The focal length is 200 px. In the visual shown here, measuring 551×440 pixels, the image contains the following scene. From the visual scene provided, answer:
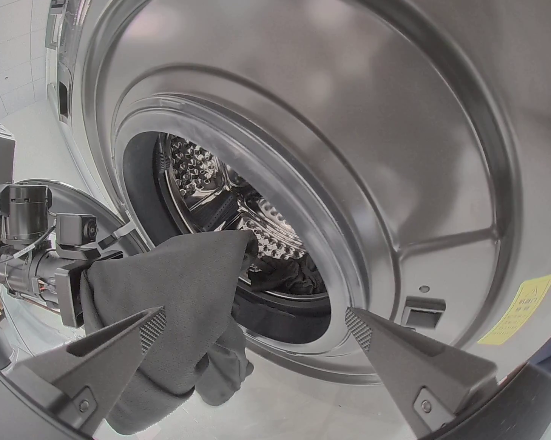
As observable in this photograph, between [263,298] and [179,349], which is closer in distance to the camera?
[179,349]

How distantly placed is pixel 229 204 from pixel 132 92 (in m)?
0.42

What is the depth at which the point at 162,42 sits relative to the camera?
6.3cm

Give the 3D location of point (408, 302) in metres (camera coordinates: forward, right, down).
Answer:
(0.088, 0.069, 0.042)

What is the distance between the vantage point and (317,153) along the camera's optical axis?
71 mm

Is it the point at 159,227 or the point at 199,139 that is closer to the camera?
the point at 199,139

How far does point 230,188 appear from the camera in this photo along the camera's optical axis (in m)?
0.54

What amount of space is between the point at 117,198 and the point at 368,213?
368 mm

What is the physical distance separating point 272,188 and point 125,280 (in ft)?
0.44

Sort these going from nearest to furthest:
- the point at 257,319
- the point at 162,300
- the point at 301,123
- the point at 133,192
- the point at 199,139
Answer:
the point at 301,123, the point at 199,139, the point at 162,300, the point at 133,192, the point at 257,319

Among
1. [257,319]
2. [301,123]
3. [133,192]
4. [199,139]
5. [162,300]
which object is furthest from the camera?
[257,319]

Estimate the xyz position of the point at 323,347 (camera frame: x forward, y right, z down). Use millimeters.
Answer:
(164, 47, 118)

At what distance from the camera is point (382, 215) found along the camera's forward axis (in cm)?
7.2

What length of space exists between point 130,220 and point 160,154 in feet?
0.49

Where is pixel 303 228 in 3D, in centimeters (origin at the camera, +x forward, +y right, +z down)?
(9.1, 1.3, 0.4)

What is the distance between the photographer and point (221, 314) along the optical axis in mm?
131

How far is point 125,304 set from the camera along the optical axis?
0.11 meters

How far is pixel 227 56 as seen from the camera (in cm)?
5.9

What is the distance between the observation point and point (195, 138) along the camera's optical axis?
0.09 metres

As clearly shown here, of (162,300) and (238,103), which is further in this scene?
(162,300)

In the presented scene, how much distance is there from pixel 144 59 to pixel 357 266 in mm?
162

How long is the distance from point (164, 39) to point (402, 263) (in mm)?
152

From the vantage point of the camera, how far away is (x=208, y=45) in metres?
0.06
